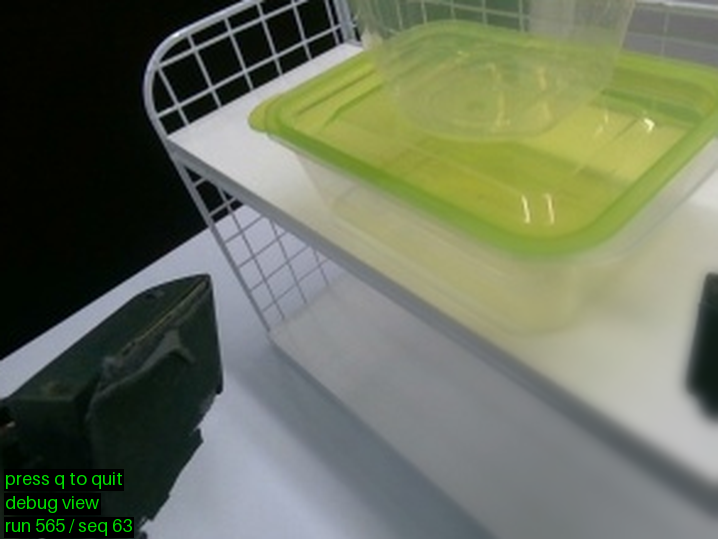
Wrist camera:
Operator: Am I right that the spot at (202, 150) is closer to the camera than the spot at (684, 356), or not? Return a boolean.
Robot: false
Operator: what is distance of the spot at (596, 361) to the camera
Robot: 156mm
